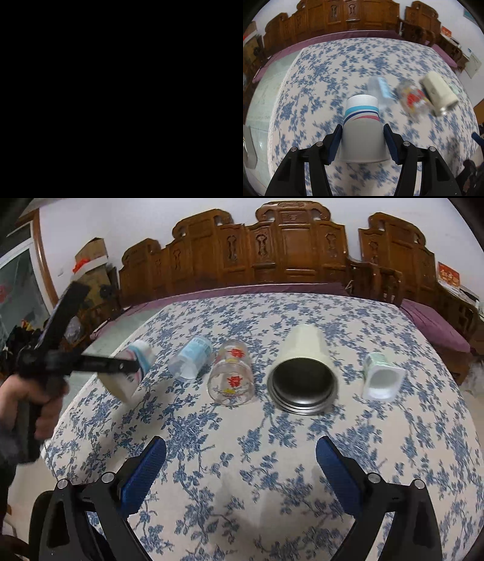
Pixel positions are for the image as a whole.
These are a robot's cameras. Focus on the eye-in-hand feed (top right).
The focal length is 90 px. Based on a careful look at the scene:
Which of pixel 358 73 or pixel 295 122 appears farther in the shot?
pixel 358 73

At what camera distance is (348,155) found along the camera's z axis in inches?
3.40

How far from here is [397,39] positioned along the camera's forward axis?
0.75 meters

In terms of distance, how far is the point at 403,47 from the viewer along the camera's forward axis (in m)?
0.44

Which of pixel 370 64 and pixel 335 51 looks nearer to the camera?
pixel 370 64

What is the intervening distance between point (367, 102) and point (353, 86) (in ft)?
0.53

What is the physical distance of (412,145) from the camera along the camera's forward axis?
2.82 inches

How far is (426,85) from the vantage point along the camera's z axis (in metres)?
0.25

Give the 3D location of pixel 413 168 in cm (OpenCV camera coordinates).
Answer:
(3.7, 4.8, 4.8)

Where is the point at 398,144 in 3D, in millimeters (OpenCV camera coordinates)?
(33, 39, 76)

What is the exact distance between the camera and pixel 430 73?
0.775ft

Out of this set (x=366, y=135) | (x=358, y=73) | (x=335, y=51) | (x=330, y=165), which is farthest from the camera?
(x=335, y=51)

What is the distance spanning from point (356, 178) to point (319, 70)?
367mm

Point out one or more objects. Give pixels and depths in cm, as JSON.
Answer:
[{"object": "floral tablecloth", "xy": [321, 72], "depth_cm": 30.7}, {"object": "white paper cup", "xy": [362, 129], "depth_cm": 9.9}]

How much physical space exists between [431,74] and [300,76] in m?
0.48

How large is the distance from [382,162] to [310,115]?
21.9 centimetres

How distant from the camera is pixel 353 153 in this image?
86 millimetres

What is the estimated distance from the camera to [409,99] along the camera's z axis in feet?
0.66
